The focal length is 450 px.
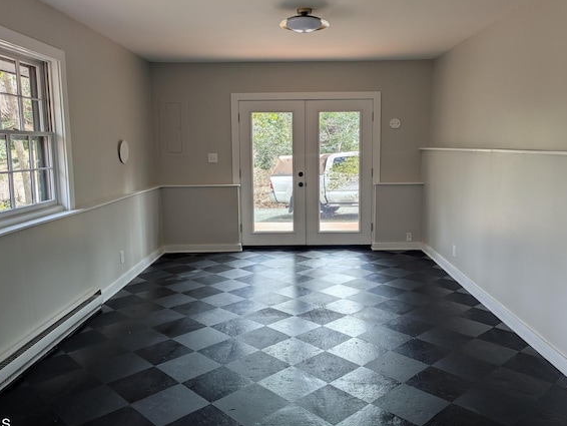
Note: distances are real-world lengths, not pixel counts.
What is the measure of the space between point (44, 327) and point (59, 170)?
1.13m

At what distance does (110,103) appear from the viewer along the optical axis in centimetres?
424

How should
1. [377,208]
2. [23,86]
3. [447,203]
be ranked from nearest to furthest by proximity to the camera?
[23,86] < [447,203] < [377,208]

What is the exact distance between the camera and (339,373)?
2.66 m

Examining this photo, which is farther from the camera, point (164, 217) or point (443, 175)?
point (164, 217)

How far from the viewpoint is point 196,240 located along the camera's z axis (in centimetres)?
572

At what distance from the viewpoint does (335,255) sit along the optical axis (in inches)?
212

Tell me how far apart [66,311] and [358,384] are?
209cm

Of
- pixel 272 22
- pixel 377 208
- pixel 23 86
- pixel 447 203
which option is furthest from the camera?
pixel 377 208

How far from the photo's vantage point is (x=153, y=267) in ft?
16.5

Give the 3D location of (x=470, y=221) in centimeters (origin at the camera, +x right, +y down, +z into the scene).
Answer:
(168, 7, 405)

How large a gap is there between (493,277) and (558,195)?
43.2 inches

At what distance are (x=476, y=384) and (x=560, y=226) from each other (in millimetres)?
1059

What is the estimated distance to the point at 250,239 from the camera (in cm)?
580

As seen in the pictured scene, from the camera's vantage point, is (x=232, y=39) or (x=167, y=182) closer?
(x=232, y=39)

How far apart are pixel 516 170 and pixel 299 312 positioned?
6.31ft

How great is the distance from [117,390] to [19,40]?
2.19m

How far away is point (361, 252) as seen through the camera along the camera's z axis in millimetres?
5536

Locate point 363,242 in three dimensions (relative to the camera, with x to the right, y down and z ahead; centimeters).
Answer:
(102, 37, 577)

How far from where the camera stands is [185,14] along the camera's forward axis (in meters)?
3.41

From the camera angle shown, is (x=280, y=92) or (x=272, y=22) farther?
(x=280, y=92)

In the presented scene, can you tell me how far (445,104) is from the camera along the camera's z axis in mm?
4876

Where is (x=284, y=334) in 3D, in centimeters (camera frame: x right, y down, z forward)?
(0, 85, 320)
